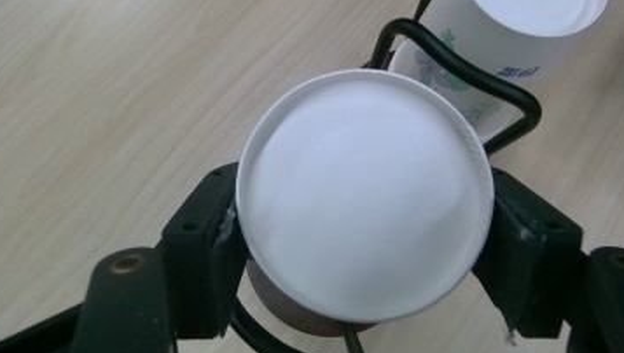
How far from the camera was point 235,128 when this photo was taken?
0.865ft

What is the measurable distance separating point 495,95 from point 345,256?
9.0 cm

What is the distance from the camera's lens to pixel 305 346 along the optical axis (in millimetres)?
229

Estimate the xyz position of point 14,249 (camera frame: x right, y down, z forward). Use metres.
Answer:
(-0.187, 0.045, 0.241)

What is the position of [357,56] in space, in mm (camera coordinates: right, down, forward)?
(34, -89, 279)

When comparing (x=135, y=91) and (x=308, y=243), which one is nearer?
(x=308, y=243)

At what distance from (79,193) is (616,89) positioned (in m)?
0.391

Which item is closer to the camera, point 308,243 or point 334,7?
point 308,243

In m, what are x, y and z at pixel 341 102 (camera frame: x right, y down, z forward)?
(0.006, -0.016, 0.083)

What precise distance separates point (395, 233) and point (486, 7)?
0.095 m

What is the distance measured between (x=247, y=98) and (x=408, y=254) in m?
0.214

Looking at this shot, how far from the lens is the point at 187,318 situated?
7.4 centimetres

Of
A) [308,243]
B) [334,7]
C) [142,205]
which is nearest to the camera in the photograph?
[308,243]

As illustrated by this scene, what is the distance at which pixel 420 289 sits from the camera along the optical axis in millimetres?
78

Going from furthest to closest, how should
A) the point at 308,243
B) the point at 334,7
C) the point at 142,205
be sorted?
the point at 334,7 → the point at 142,205 → the point at 308,243

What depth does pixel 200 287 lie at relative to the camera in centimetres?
7.2

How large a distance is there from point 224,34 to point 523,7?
21.3 centimetres

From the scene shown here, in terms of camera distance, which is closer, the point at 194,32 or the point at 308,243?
the point at 308,243

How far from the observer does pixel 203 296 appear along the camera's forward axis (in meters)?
0.073

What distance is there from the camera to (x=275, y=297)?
0.746 ft

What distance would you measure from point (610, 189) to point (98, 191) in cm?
34.8

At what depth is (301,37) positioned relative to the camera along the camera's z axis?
282 millimetres

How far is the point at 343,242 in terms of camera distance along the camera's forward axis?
8.0 cm
